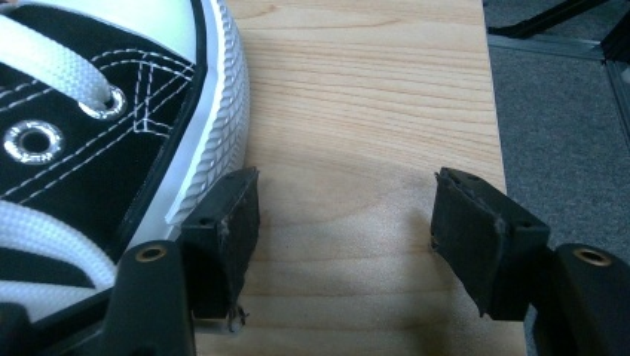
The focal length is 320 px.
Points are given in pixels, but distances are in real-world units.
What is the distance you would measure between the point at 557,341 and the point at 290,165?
0.09 m

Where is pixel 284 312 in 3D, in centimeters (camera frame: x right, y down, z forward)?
(-0.9, 4.1, 9.7)

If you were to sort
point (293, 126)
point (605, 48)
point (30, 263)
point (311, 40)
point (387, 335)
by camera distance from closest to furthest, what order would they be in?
1. point (30, 263)
2. point (387, 335)
3. point (293, 126)
4. point (311, 40)
5. point (605, 48)

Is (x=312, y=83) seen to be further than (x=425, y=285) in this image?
Yes

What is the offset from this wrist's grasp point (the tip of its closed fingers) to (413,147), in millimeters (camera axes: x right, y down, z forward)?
(30, -18, 14)

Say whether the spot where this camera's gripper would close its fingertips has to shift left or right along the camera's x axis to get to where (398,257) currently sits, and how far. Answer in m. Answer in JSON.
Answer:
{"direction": "right", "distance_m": 0.019}

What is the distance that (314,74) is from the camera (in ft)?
0.48

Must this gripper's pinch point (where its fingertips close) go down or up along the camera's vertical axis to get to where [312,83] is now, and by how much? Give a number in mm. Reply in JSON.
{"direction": "up", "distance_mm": 48}

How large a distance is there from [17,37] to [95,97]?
1.8 centimetres

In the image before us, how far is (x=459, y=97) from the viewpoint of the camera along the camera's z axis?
0.14 m

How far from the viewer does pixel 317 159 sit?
12.4cm

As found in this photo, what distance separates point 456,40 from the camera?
15.8 cm

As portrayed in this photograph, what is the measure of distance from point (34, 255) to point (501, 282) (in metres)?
0.10

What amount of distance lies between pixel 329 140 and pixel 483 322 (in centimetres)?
8.0

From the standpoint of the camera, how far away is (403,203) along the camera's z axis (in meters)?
0.12

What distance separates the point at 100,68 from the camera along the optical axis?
0.08 meters

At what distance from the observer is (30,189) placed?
6.7cm

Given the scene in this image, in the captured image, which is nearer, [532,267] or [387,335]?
[532,267]

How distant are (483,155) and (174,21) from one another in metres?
0.12

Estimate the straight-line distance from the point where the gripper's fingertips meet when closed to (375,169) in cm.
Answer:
1.9

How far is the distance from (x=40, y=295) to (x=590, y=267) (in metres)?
0.10

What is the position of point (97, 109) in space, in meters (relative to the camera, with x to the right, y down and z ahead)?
(-0.052, -0.016, 0.077)

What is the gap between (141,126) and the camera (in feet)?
0.27

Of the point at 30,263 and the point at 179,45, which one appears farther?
the point at 179,45

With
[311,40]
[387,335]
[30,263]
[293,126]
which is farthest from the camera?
[311,40]

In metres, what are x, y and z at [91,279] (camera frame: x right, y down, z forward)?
(-0.048, 0.022, 0.069)

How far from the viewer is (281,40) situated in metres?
0.16
